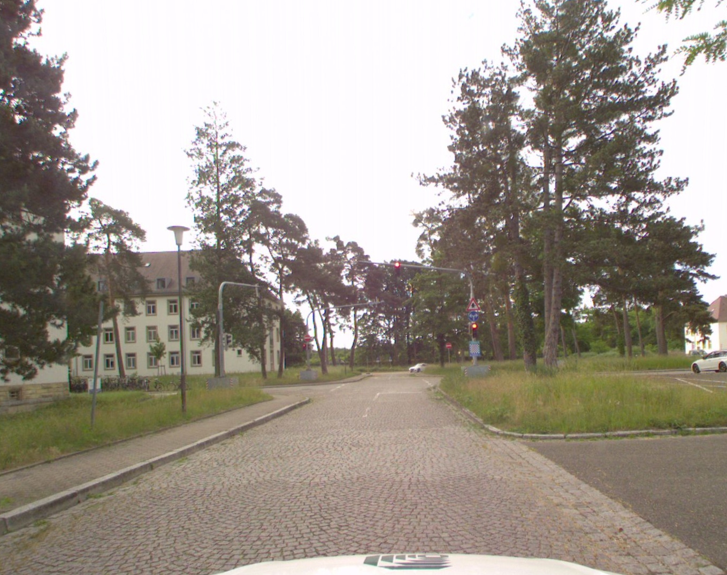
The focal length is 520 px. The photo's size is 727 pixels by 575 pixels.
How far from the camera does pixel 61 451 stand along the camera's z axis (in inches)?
363

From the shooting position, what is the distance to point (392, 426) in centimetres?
1206

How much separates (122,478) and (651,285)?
27.4m

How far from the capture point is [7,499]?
238 inches

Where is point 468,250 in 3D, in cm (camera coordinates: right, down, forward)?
(650, -212, 3155)

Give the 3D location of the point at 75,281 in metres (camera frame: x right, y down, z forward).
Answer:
(-8.51, -0.09, 16.31)

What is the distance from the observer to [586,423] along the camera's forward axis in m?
9.74

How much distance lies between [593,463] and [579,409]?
3.95 metres

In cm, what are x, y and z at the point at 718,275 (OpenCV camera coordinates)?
(3475, -117, 4882)

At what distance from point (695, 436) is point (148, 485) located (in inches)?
357

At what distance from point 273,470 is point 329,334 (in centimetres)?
6008

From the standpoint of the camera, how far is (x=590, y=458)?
7.23 m

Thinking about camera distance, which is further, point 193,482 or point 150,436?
point 150,436

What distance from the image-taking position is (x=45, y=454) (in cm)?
898

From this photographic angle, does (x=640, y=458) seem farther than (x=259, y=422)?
No

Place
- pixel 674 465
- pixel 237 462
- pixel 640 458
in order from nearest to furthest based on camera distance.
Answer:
pixel 674 465, pixel 640 458, pixel 237 462

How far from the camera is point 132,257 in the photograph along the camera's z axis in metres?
61.5

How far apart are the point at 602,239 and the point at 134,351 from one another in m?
64.5

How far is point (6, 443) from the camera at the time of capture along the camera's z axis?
29.7ft

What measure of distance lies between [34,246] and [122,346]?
6209cm

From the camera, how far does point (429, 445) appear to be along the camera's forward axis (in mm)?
8869

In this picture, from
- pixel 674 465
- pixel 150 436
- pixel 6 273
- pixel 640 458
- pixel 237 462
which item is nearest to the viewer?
pixel 674 465

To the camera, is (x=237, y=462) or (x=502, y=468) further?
(x=237, y=462)
